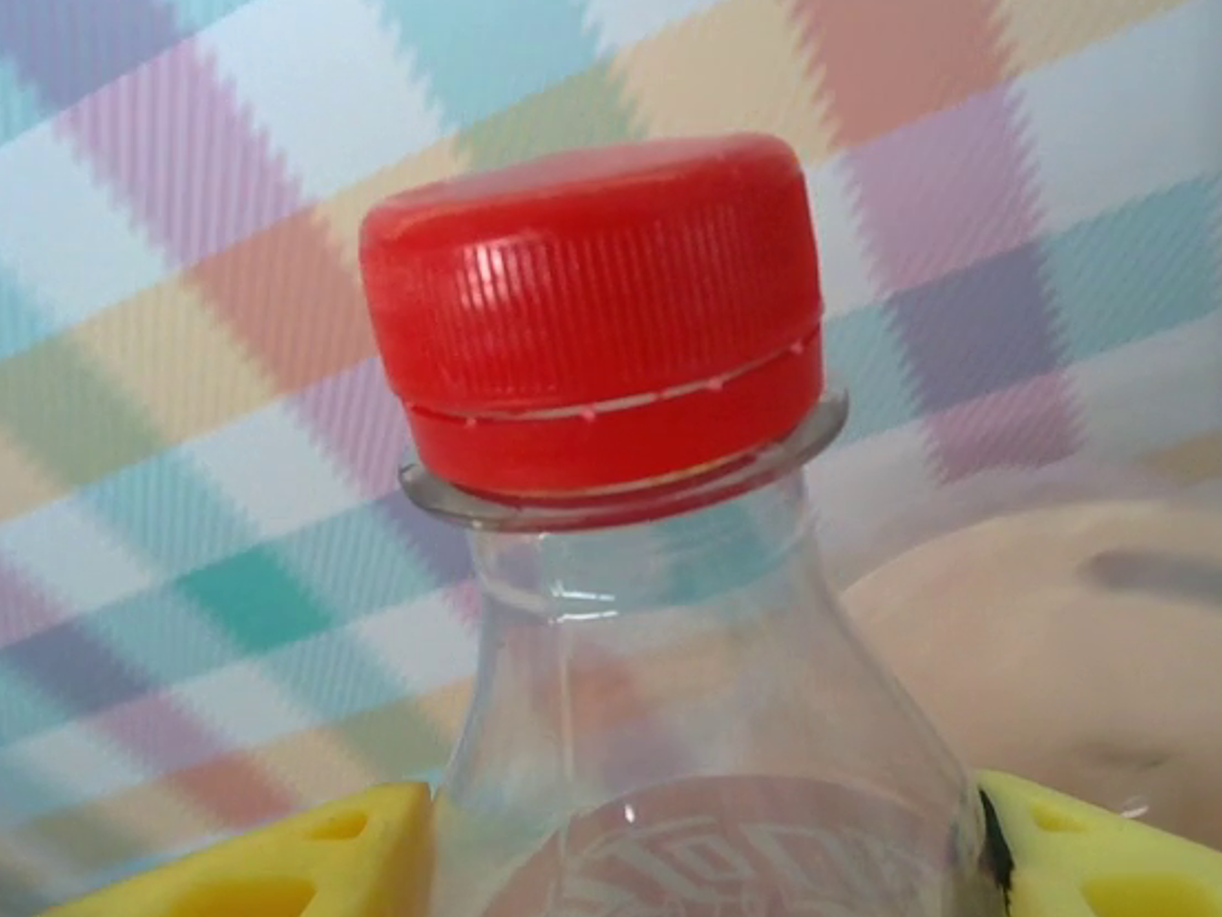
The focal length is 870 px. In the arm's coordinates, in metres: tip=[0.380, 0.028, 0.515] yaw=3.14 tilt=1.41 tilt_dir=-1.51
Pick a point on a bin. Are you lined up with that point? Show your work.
Bin: at (1172, 633)
Where the gripper would land if it went straight down: (688, 829)
Gap right in the image ≈ 0.130 m
Gap up in the image ≈ 0.224 m
Image right, in the arm's axes = (cos(yaw), sin(yaw)) = (cos(3.14), sin(3.14)) = (-1.000, 0.002)
Image up, in the arm's axes = (-sin(yaw), cos(yaw)) = (-0.002, -1.000)
Move = gap right * image right + gap up * image up = 0.130 * (-1.000, 0.002) + 0.224 * (-0.002, -1.000) = (-0.130, -0.224) m
Target = tip + move = (0.380, 0.028) + (-0.130, -0.224) = (0.250, -0.196) m
Distance to move = sqrt((-0.130)^2 + (-0.224)^2) = 0.259 m
Lined up (within 0.02 m)? 0.259 >= 0.02, so no
